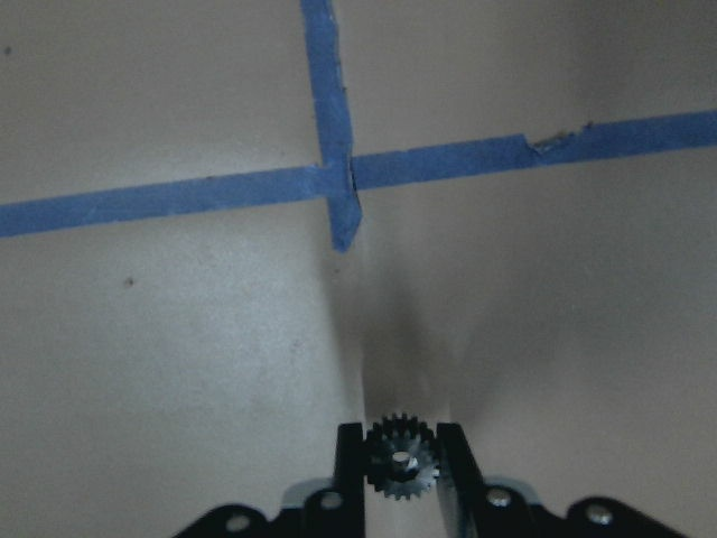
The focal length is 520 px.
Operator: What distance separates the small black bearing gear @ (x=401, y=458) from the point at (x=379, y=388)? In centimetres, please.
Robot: 3
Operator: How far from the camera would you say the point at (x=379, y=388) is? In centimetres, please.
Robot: 17
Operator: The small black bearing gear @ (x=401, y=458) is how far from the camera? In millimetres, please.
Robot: 143
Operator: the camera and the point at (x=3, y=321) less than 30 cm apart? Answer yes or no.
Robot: Yes
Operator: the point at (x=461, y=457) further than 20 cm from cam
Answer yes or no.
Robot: No
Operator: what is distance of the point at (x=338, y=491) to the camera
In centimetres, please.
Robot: 12
